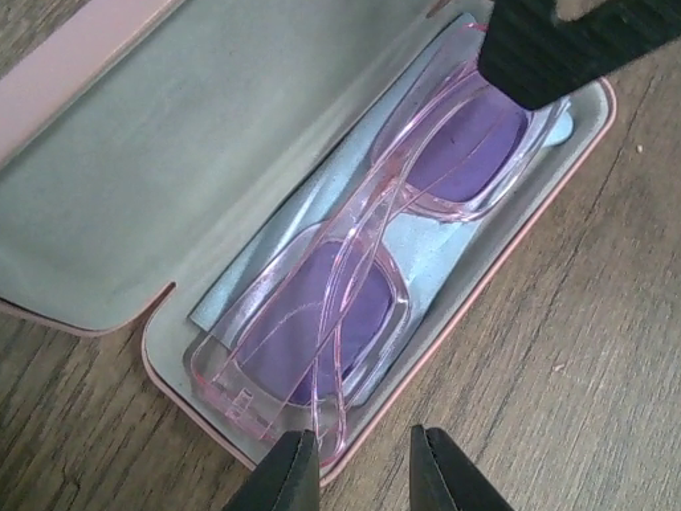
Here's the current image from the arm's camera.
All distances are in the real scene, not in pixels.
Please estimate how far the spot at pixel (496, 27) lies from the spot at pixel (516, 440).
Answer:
I'd say 12.0 centimeters.
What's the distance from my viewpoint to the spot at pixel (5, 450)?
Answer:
About 15.5 centimeters from the camera.
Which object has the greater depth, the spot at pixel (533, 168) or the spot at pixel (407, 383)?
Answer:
The spot at pixel (533, 168) is further away.
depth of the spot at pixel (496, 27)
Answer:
About 8.9 centimeters.
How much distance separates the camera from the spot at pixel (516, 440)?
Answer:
15.5 centimeters.
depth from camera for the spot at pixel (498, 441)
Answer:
Maybe 15.5 centimeters.
